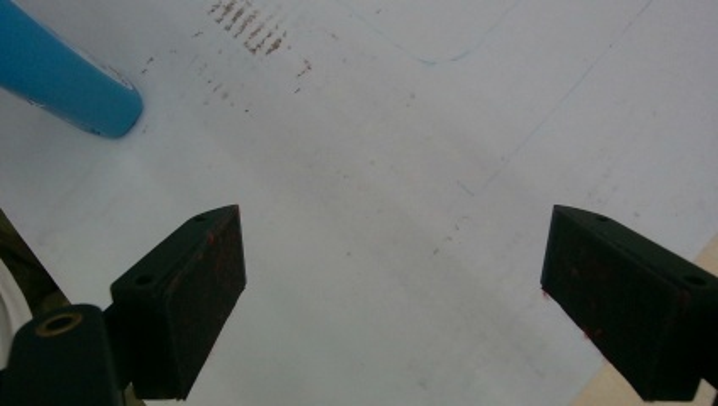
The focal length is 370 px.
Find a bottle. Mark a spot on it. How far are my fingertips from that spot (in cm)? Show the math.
Where the fingertips would meet: pixel (387, 231), depth ≈ 11.2 cm
Bottle: pixel (58, 80), depth ≈ 19.9 cm
Ahead = object depth − fingertip depth = 19.9 − 11.2 = 8.7 cm
Right of the fingertips ≈ -17.2 cm
Down from the fingertips ≈ -7.6 cm
Straight-line distance = √(ahead² + right² + down²) = √(8.7² + (-17.2)² + (-7.6)²) = 20.7 cm
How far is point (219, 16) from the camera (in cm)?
27.2
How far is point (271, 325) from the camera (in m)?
0.224
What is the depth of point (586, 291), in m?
0.083
